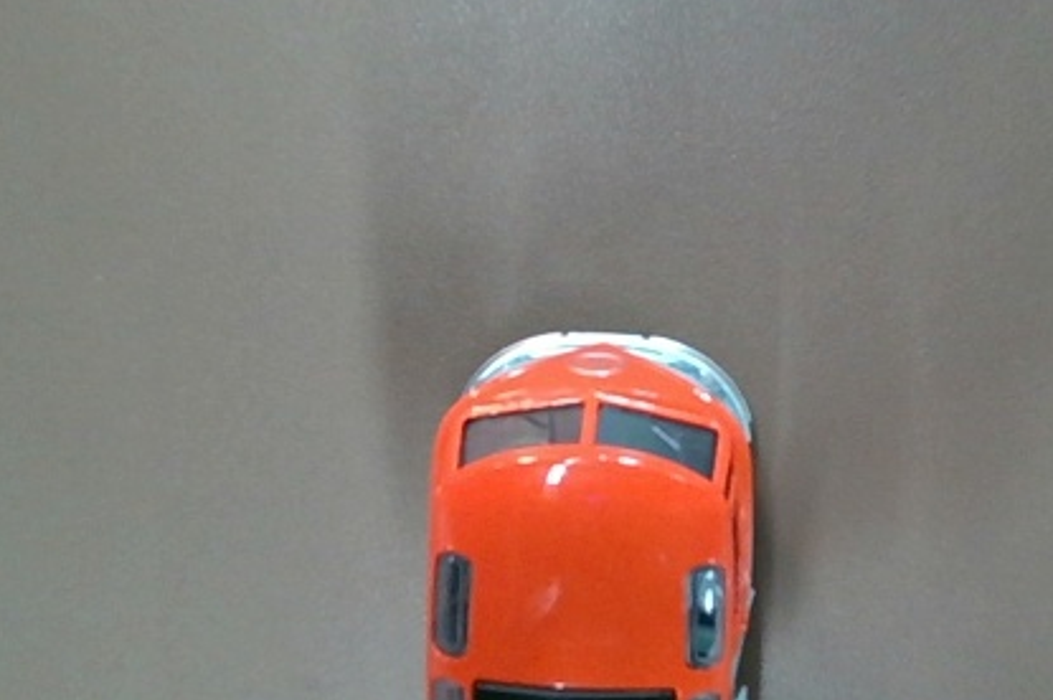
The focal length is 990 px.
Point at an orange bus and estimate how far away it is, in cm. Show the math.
Position in the image: (592, 460)
Edge pixels: (430, 659), (739, 659)
Size in pixels = 739 − 430 = 309 px
Physical size ≈ 4.3 cm
Depth = focal length × physical size ÷ size in pixels = 990 × 4.3 ÷ 309 = 13.8 cm
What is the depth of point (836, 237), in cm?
17.1
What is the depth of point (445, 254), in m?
0.175
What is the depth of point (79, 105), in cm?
17.6
